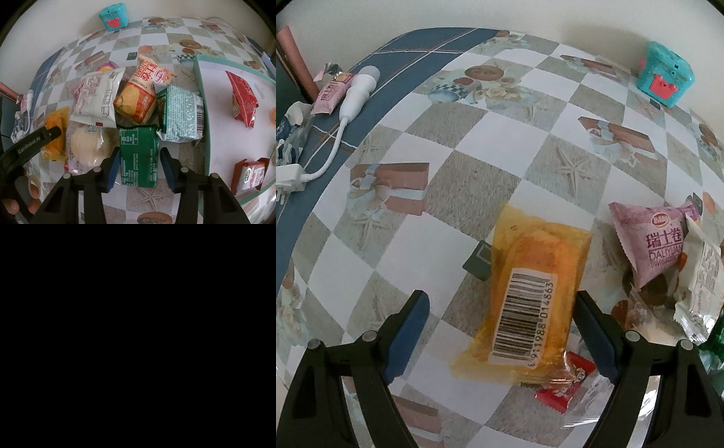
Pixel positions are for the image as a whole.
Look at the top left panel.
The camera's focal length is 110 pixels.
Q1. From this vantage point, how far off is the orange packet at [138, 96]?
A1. roughly 124mm

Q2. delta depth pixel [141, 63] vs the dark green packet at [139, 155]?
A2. roughly 23mm

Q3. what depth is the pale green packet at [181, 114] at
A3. roughly 106mm

